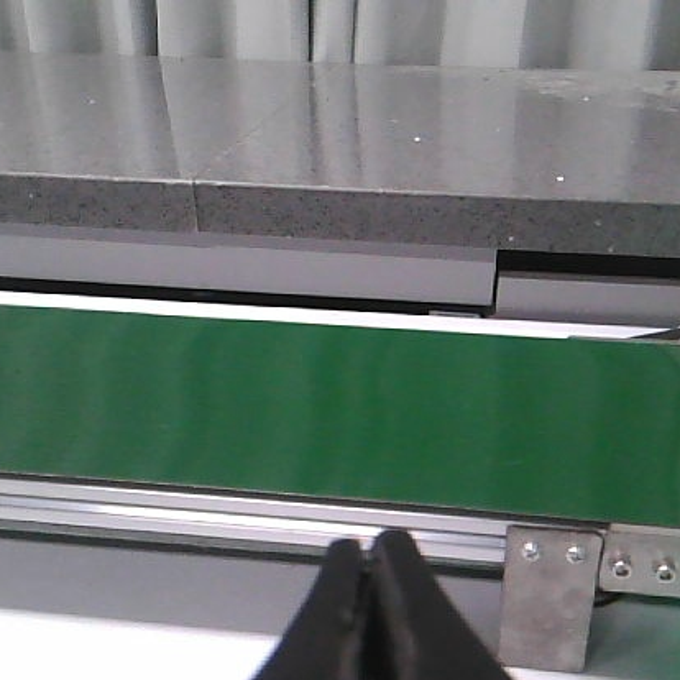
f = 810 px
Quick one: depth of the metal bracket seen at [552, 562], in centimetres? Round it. 30
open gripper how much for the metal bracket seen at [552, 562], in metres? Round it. 0.03
